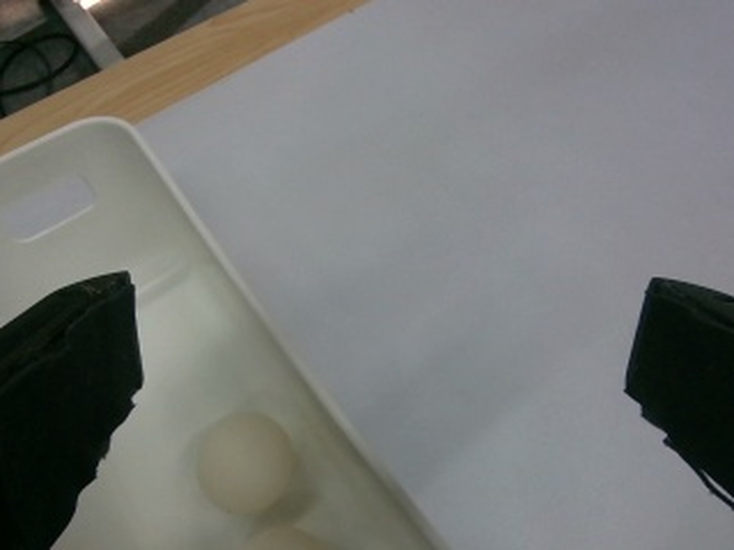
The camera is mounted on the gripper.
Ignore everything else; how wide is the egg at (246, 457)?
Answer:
4.4 cm
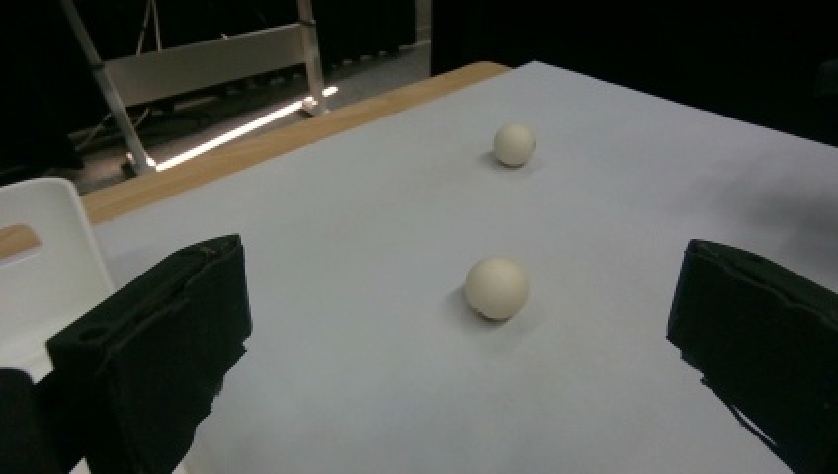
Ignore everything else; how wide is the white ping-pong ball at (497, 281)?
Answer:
3.9 cm
